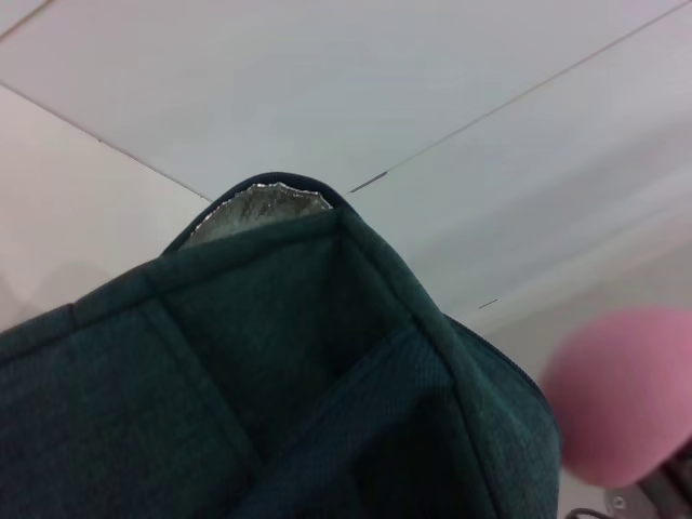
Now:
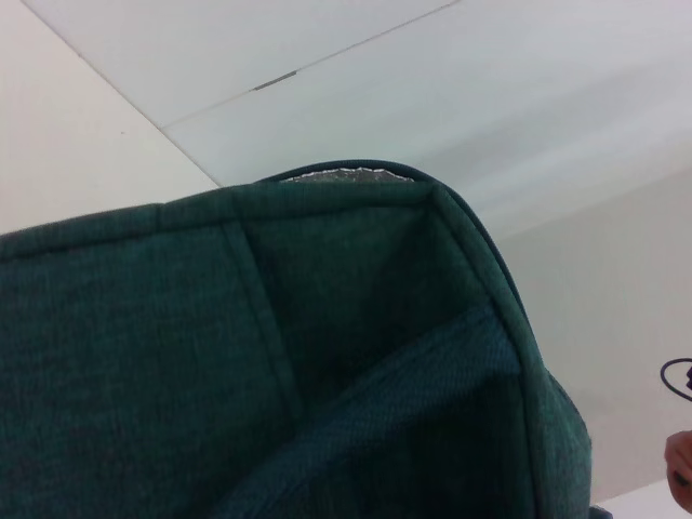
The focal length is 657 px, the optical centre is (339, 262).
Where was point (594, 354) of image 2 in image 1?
out of view
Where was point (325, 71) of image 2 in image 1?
[411, 167]
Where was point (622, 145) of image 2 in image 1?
out of view
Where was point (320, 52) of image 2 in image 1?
[403, 154]
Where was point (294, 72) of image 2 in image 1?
[385, 173]
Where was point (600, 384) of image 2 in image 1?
out of view
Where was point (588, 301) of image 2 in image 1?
out of view
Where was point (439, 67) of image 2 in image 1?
[521, 144]
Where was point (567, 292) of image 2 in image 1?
out of view
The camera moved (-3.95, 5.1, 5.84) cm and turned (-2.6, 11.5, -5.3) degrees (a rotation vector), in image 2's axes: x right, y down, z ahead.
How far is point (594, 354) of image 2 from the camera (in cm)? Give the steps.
Match in image 1: out of view, so can't triangulate
Depth by eye ≈ 153.9 cm
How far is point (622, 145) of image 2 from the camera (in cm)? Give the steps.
Match in image 1: out of view, so can't triangulate
Depth by eye ≈ 117.1 cm
